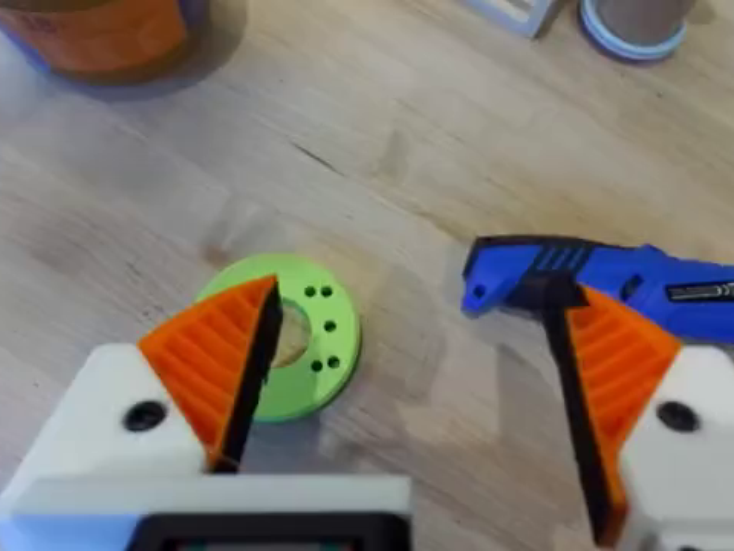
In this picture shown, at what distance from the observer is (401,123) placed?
359mm

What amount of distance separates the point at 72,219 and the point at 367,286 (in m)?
0.169

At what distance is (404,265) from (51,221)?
0.200 m

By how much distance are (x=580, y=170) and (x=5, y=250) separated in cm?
34.4

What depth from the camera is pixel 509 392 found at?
31.4 cm

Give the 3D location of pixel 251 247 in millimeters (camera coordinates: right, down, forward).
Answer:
(-66, -16, 327)

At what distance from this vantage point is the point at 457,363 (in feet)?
1.038

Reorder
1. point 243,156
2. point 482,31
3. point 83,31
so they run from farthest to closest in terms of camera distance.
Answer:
point 482,31, point 243,156, point 83,31

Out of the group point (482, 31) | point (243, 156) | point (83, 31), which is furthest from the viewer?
point (482, 31)

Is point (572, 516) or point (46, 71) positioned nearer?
point (572, 516)

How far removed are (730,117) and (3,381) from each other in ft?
1.582

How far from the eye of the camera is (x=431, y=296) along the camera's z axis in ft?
1.072

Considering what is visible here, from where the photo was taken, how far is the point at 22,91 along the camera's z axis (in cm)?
34.3

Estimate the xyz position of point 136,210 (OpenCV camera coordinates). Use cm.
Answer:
(-13.1, -3.7, 32.7)

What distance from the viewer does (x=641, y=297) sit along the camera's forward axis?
0.291 m

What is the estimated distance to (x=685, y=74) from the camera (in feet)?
1.284

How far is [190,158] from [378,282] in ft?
0.442

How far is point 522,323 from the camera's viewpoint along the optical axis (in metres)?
0.327

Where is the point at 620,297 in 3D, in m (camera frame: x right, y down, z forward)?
(0.137, 0.012, 0.295)

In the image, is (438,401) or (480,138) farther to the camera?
(480,138)

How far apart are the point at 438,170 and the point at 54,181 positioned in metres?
0.224

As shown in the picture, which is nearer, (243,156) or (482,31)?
(243,156)

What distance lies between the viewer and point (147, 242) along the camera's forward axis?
32.2cm
